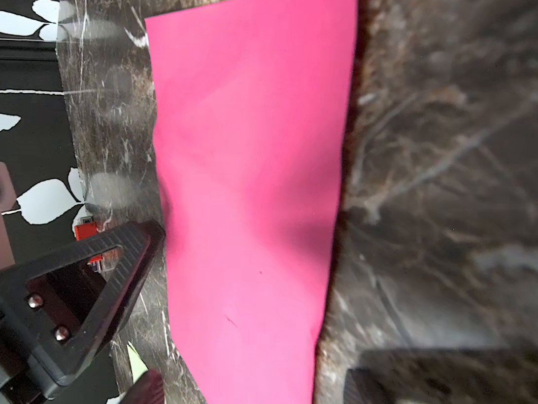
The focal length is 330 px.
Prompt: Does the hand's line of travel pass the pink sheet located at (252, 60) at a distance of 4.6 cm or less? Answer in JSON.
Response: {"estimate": false}

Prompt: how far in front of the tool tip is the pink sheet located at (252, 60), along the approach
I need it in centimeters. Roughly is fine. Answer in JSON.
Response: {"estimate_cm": 6}

